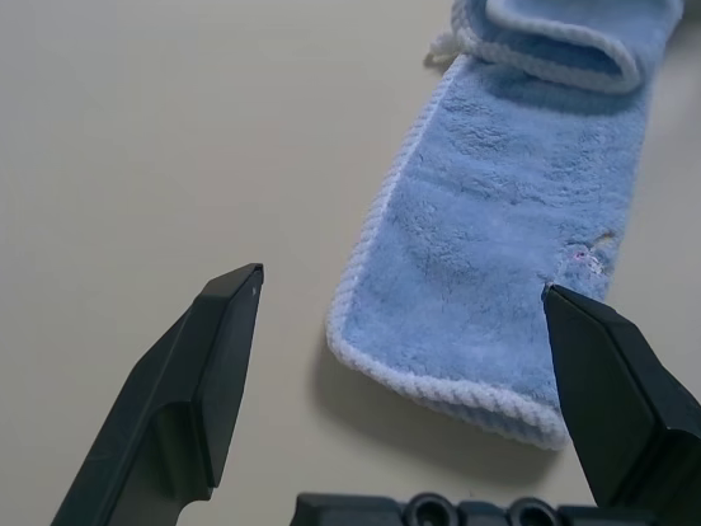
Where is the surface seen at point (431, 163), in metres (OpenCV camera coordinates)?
(0.041, -0.051, 0.256)

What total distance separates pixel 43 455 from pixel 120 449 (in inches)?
6.87

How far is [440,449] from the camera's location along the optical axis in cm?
19.5

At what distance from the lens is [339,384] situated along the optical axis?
0.215 metres

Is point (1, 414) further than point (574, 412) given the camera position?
Yes

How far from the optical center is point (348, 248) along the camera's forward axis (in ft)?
0.812

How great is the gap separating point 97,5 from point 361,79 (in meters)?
0.235

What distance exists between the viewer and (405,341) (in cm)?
20.3

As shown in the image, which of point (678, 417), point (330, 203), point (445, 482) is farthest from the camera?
point (330, 203)

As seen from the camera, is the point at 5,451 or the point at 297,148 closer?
the point at 5,451

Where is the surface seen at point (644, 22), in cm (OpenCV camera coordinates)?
(16.8, -13.8, 28.0)

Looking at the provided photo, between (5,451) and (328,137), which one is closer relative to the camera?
(5,451)

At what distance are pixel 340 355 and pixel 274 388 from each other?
3.8cm

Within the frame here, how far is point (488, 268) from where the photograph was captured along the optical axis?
218mm

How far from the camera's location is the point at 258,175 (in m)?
0.280

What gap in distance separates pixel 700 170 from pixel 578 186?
0.076 meters

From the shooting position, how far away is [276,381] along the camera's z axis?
0.217 meters

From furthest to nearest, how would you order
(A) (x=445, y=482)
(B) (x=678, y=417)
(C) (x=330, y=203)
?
(C) (x=330, y=203)
(A) (x=445, y=482)
(B) (x=678, y=417)

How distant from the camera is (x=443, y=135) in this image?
0.868 ft

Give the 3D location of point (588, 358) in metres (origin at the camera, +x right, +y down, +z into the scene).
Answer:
(0.048, 0.019, 0.099)

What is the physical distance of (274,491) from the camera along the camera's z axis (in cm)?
19.4

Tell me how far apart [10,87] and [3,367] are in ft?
0.733

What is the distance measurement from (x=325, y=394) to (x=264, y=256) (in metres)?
0.077
